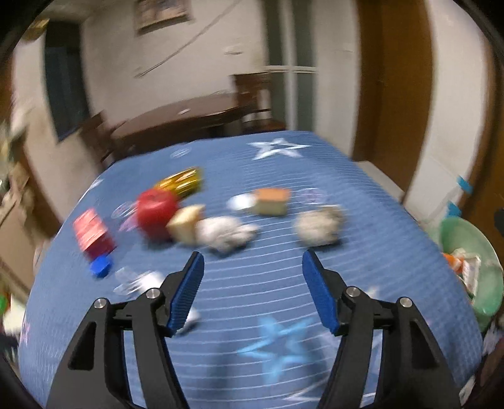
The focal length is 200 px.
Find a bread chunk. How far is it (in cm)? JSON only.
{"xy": [186, 220], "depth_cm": 21.6}
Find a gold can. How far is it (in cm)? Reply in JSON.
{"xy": [181, 182], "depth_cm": 32.2}
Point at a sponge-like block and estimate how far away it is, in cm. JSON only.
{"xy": [272, 201], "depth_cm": 25.8}
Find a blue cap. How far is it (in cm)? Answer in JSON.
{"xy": [100, 268], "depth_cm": 19.7}
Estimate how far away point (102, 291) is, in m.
0.180
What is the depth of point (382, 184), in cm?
156.1
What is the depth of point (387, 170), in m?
1.638
